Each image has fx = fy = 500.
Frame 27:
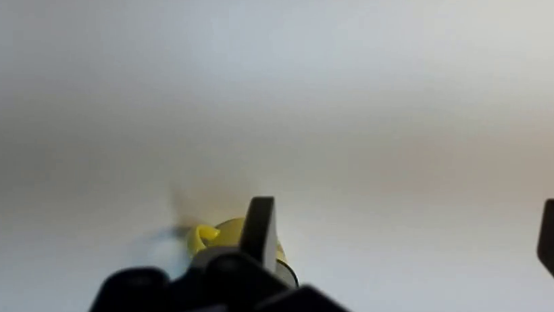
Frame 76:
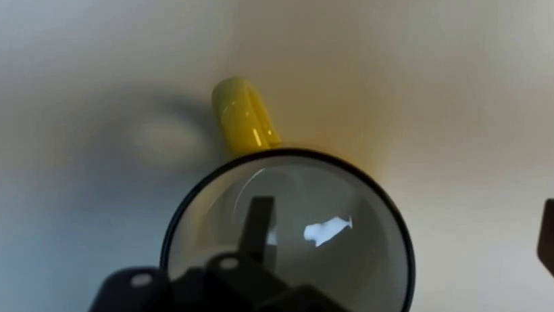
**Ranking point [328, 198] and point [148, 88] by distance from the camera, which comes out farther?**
Point [148, 88].

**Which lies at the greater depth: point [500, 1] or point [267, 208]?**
Point [500, 1].

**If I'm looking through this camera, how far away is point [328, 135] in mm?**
Roughly 264 millimeters.

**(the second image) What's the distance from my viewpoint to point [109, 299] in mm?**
Roughly 105 millimeters.

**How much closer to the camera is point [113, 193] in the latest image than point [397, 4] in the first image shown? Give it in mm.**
212 millimeters.

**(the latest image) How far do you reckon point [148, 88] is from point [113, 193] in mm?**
Roughly 61 millimeters.

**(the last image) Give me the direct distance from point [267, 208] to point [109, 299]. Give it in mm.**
Roughly 55 millimeters.

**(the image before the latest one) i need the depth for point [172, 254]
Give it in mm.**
Roughly 567 millimeters.

